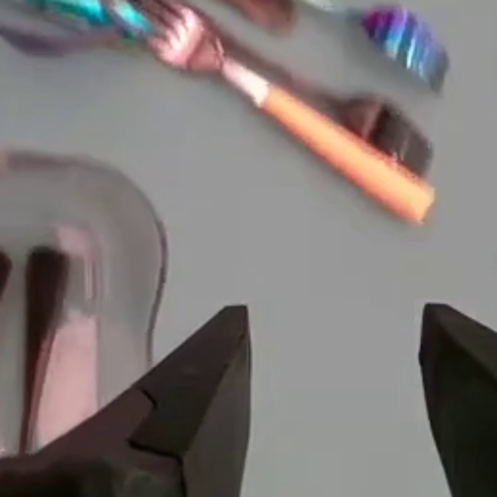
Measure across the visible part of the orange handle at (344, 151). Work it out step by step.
True span ~ 10.9 cm
Edges: (266, 98), (428, 209)
Apparent span = sqrt((428 - 266)**2 + (209 - 98)**2) = 196 px
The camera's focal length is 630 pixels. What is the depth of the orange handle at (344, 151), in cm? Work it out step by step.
Depth = focal length * true span / apparent span = 630 * 10.9 / 196 = 35.0 cm
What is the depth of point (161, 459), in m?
0.061
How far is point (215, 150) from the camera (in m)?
0.314
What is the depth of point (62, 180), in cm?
28.7
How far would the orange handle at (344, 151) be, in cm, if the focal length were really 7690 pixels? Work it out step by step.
Depth = focal length * true span / apparent span = 7690 * 10.9 / 196 = 427.7 cm
